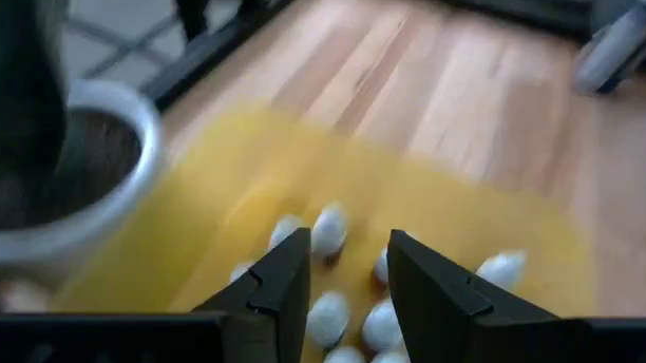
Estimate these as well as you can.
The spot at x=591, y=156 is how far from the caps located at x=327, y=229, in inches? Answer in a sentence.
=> The distance separating the caps located at x=327, y=229 and the spot at x=591, y=156 is roughly 9.5 in.
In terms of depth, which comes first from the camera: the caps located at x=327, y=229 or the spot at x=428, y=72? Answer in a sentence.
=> Out of the caps located at x=327, y=229 and the spot at x=428, y=72, closest to the camera is the caps located at x=327, y=229.
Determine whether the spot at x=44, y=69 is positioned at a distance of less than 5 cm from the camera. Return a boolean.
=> false
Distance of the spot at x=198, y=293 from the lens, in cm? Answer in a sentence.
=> The depth of the spot at x=198, y=293 is 19.0 cm.
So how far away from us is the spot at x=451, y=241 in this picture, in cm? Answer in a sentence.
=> The distance between the lens and the spot at x=451, y=241 is 21.9 cm.
